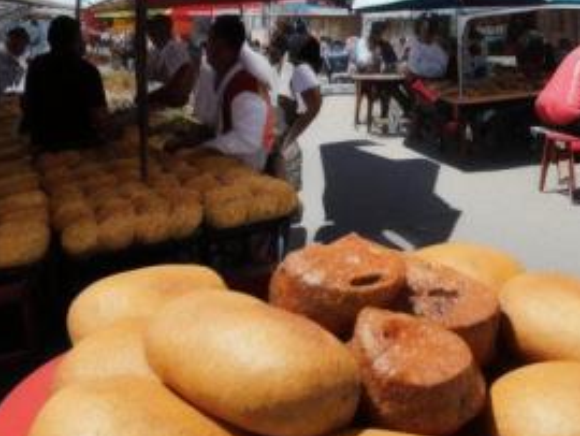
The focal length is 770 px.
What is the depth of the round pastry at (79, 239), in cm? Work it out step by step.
Opposite edges: (80, 218), (80, 256)
Actual span ≈ 17.7 cm
Span in the image = 256 - 218 = 38 px
Depth = focal length × actual span / span in the image = 770 × 17.7 / 38 = 358.7 cm
